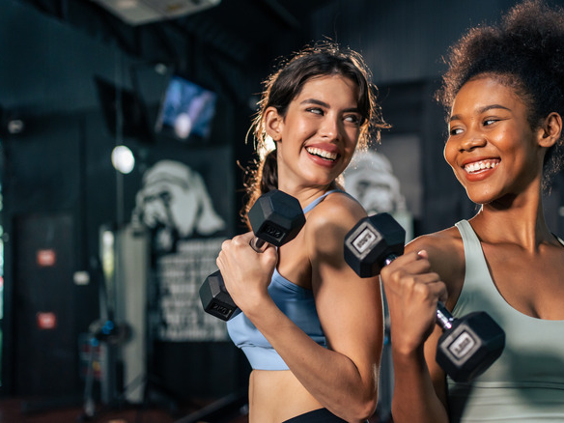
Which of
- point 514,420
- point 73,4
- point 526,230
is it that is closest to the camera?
point 514,420

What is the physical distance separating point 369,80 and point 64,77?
301 centimetres

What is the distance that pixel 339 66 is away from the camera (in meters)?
1.28

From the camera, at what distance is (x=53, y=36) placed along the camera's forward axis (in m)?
3.84

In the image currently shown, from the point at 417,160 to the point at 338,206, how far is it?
4620 mm

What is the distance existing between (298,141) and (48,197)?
2.85 meters

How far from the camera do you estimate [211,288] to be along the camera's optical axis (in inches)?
42.8

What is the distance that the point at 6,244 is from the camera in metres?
3.19

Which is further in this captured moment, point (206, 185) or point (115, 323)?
point (206, 185)

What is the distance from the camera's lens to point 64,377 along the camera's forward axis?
3823 millimetres

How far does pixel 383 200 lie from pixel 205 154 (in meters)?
1.88

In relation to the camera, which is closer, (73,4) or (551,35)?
(551,35)

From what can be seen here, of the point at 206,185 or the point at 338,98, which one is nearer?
the point at 338,98

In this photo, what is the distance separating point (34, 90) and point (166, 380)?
3.08m

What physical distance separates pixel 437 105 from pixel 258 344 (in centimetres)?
477

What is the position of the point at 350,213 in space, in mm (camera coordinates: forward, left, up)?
(1160, -141, -5)

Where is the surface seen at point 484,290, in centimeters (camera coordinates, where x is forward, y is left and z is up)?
(103, -38, -15)

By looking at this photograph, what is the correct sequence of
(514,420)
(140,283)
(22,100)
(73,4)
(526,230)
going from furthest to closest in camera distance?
(140,283) > (73,4) > (22,100) > (526,230) > (514,420)

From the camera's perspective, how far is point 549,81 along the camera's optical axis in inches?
45.5

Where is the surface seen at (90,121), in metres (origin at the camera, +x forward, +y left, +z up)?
(4.29, 1.42, 0.67)

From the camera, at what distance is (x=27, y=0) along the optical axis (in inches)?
143

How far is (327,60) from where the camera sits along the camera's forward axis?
128 centimetres

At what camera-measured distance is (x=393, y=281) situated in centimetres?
86
